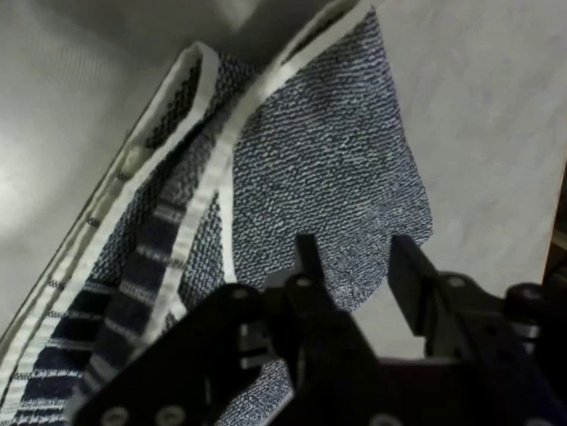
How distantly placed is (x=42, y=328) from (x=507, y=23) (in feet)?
1.171

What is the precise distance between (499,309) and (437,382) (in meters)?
0.044

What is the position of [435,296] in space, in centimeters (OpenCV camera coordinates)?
(4.4, 2.4, 12.5)

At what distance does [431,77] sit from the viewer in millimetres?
301

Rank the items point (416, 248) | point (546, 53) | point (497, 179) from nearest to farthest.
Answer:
1. point (416, 248)
2. point (546, 53)
3. point (497, 179)

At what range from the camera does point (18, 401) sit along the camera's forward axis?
0.229m

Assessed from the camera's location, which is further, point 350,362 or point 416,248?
point 416,248

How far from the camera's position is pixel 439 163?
0.352 meters

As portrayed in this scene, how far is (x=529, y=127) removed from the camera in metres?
0.393

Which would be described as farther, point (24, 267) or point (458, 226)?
point (458, 226)

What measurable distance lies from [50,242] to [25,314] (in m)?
0.043

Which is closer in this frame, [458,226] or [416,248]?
[416,248]

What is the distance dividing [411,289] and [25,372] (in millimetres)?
205

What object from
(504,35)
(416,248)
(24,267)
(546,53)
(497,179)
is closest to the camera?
(416,248)

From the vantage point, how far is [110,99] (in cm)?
20.0

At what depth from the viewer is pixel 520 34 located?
0.326 m

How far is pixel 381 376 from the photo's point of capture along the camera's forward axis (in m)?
0.080

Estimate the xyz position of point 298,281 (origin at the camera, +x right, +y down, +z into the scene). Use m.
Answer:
(0.004, 0.020, 0.127)

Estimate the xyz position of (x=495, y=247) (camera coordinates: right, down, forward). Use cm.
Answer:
(23.3, 3.8, 47.8)

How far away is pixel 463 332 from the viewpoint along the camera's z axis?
97 mm

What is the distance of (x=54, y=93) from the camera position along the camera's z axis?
187mm

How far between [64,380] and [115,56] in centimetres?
17.7

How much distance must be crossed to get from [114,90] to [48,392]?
0.169m
